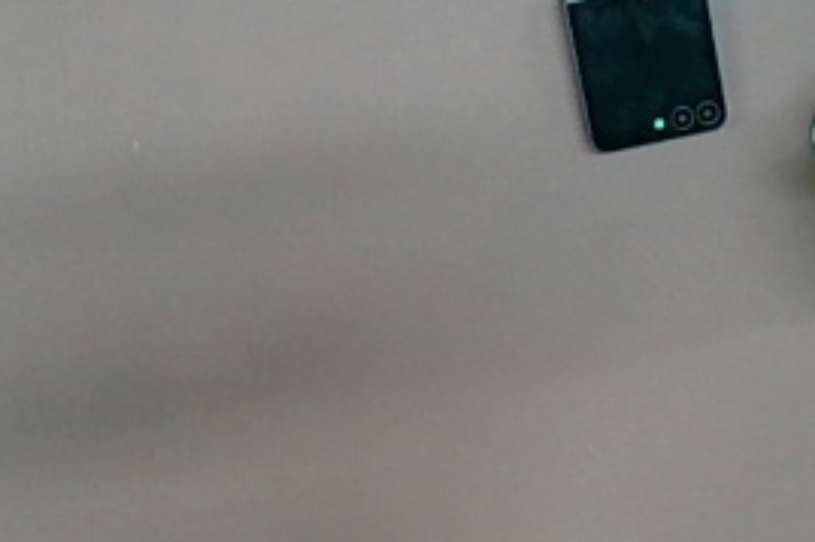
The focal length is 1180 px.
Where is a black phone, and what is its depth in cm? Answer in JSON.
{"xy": [643, 28], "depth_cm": 59.2}
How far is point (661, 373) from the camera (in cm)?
64.3
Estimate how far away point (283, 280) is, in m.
0.632
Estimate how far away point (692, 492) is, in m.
0.660
